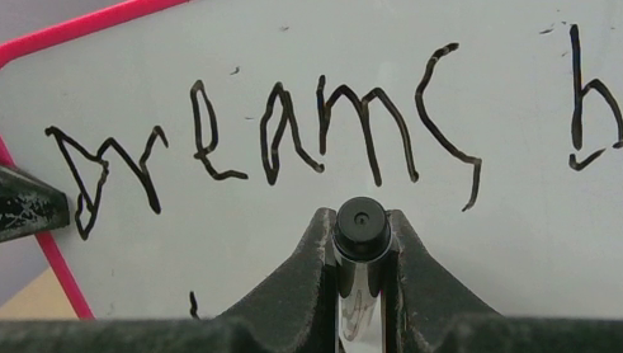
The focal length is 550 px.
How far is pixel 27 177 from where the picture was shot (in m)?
0.204

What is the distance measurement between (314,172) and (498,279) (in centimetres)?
7.7

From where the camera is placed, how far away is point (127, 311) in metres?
0.226

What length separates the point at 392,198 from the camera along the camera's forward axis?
0.191 m

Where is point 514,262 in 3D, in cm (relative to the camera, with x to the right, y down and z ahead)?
(7.3, 3.1, 19.2)

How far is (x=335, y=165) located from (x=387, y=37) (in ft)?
0.154

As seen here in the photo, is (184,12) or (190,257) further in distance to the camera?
(190,257)

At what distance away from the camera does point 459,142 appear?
0.181m

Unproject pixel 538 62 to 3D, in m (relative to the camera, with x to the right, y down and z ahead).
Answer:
(0.072, -0.036, 0.168)

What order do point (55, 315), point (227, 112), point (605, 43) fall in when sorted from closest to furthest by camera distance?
point (605, 43)
point (227, 112)
point (55, 315)

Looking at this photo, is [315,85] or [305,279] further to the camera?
[315,85]

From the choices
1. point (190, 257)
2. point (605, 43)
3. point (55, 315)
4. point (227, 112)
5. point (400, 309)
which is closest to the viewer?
point (400, 309)

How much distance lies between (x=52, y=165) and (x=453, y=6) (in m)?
0.151

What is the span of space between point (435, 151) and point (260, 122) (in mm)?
60

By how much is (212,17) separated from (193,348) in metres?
0.158

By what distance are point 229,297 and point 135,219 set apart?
0.150 feet

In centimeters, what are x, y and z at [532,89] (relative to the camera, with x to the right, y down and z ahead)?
(7.1, -2.8, 17.1)

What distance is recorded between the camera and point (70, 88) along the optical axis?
0.646 feet

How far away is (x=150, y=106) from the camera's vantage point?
0.194m

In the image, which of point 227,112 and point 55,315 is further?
point 55,315

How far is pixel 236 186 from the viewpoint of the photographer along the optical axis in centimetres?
19.9

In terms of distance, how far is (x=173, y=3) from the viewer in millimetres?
181

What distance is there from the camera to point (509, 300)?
19.8 centimetres
